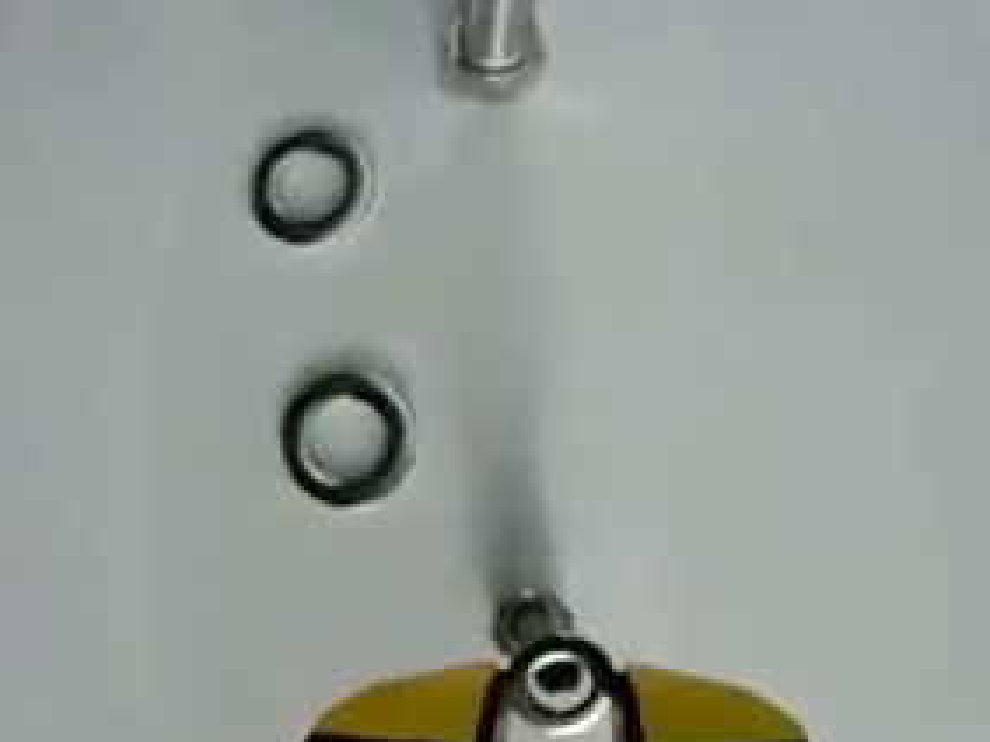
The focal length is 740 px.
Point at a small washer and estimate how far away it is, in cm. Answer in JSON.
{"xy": [341, 393], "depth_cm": 18.8}
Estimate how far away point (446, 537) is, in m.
0.18
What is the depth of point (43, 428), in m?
0.18
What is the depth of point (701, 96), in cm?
22.0
